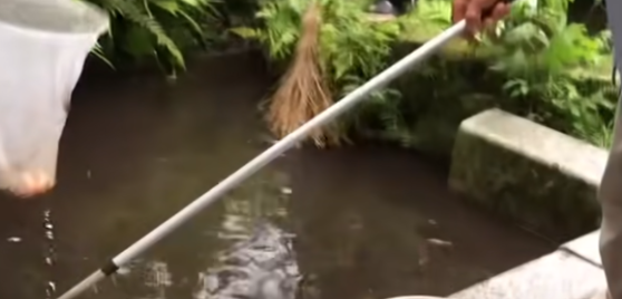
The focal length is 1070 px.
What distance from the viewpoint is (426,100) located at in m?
4.04

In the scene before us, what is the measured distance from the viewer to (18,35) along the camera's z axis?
1.84m

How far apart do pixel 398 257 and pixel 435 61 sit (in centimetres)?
99

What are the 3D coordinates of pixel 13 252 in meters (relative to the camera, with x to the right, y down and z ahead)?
(-0.87, 0.30, 3.09)

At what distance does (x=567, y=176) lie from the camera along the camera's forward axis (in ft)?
10.7

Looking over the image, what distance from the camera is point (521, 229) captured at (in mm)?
3432

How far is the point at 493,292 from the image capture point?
102 inches

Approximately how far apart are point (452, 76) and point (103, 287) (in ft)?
5.36

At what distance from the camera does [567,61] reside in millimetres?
3852

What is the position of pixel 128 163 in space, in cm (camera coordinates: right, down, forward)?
(-65, 5, 378)

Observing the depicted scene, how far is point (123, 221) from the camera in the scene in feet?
10.9

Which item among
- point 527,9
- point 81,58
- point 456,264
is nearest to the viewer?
point 81,58

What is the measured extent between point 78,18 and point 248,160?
1906mm

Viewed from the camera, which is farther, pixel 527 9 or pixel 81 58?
pixel 527 9

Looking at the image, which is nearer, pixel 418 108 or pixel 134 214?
pixel 134 214

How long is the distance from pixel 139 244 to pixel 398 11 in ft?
8.09

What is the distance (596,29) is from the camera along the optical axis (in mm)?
4946

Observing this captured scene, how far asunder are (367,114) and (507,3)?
177 cm

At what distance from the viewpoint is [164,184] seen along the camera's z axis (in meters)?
3.62

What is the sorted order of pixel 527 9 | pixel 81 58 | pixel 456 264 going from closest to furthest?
pixel 81 58, pixel 456 264, pixel 527 9

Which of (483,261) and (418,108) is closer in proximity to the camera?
(483,261)

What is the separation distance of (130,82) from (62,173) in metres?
1.07

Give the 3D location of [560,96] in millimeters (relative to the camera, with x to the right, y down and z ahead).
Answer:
(867, -184, 3783)
